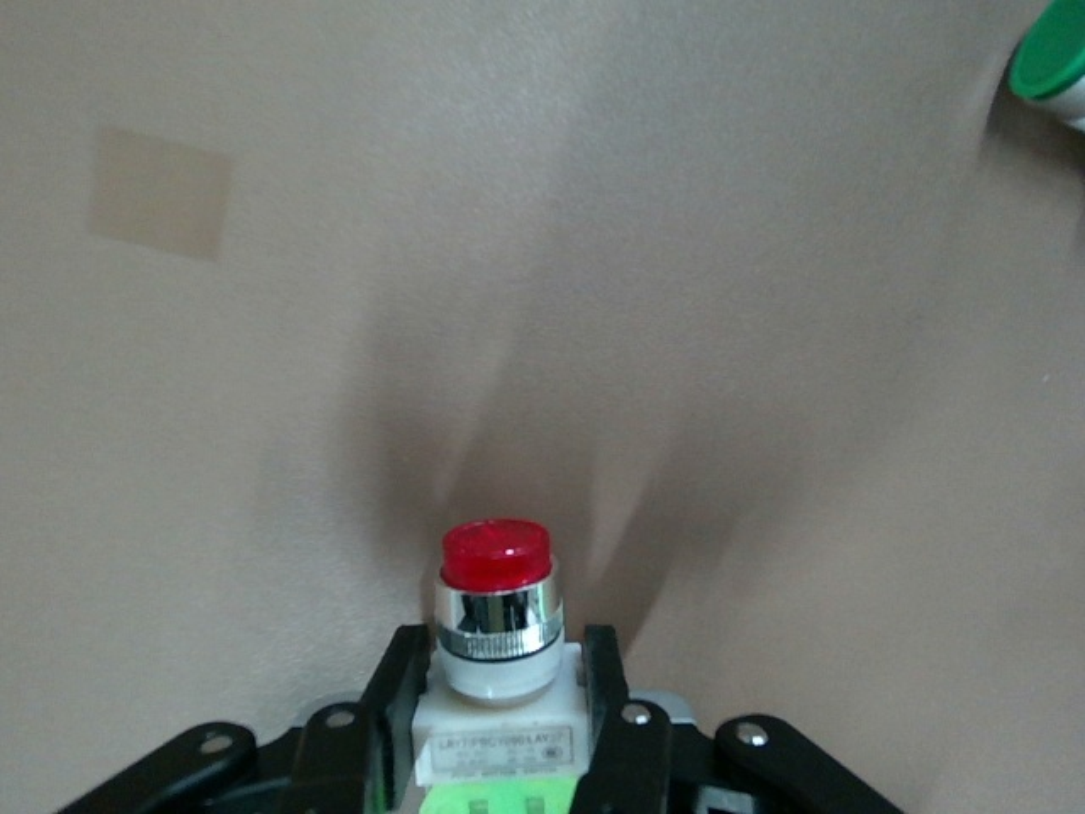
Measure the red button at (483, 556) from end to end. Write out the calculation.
Physical span ~ 2.3 cm
Opposite edges: (443, 556), (551, 556)
Span in the image = 551 - 443 = 108 px
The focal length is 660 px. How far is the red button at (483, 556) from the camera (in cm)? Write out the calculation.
Depth = focal length * physical span / span in the image = 660 * 2.3 / 108 = 14.1 cm
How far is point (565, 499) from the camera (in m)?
0.159
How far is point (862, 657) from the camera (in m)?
0.169
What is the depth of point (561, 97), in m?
0.144
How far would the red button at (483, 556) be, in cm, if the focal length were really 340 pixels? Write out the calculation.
Depth = focal length * physical span / span in the image = 340 * 2.3 / 108 = 7.2 cm
